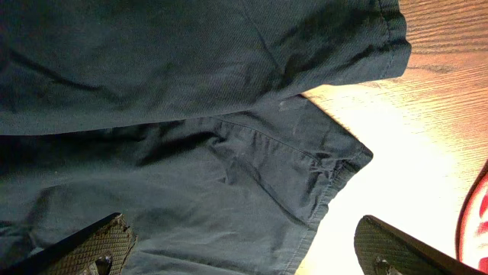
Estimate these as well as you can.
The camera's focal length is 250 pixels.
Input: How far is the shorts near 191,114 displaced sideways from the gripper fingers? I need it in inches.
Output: left by 1.3
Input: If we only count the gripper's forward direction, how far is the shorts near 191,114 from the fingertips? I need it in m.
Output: 0.075
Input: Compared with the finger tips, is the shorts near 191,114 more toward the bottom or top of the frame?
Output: top
